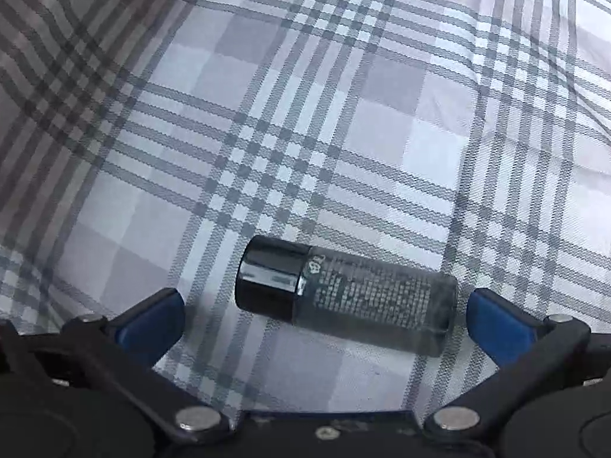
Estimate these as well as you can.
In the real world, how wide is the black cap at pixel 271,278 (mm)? 20 mm
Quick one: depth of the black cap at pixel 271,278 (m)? 0.138 m
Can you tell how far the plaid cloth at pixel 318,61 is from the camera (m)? 0.192 m
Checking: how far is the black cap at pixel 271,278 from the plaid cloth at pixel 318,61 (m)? 0.102 m
